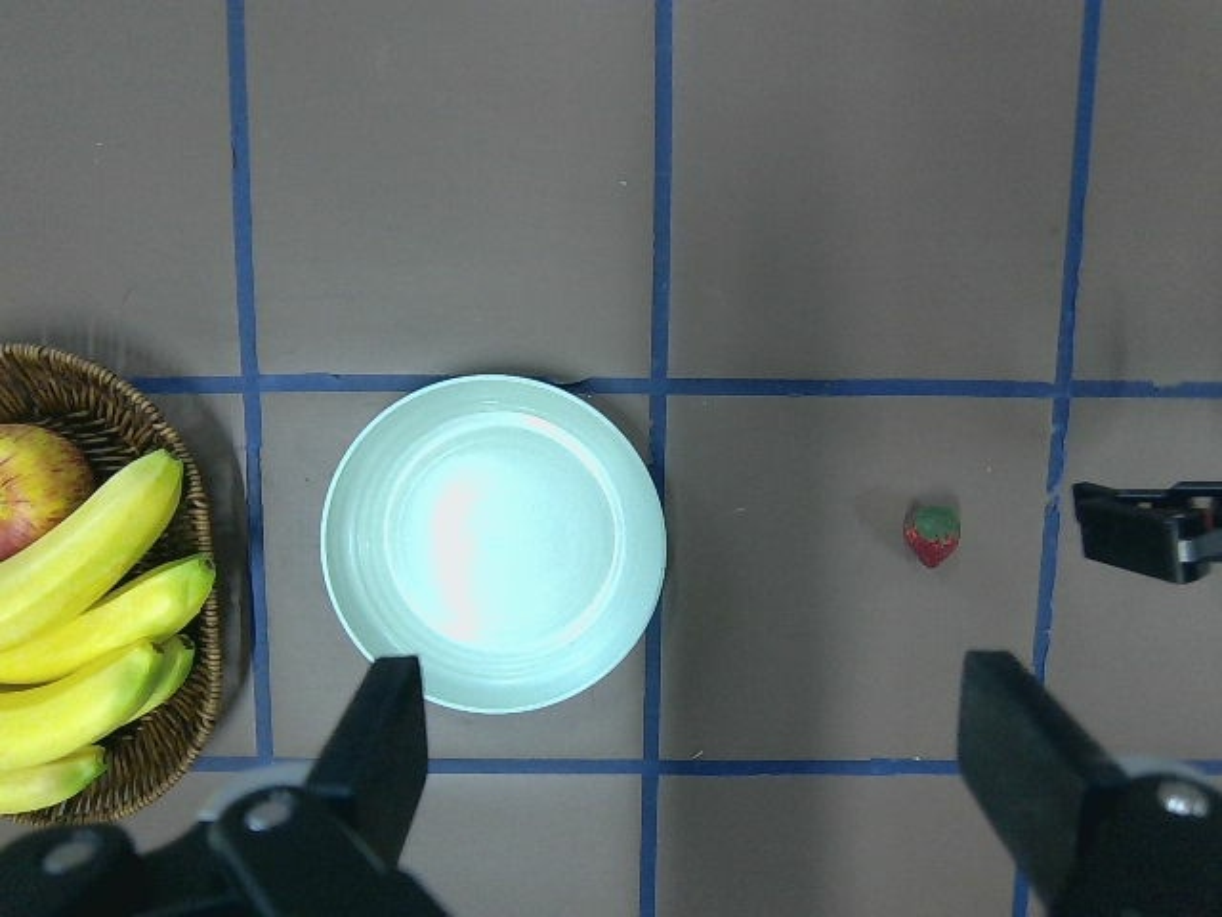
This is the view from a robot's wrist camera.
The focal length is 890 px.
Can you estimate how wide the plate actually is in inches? 7.7 inches
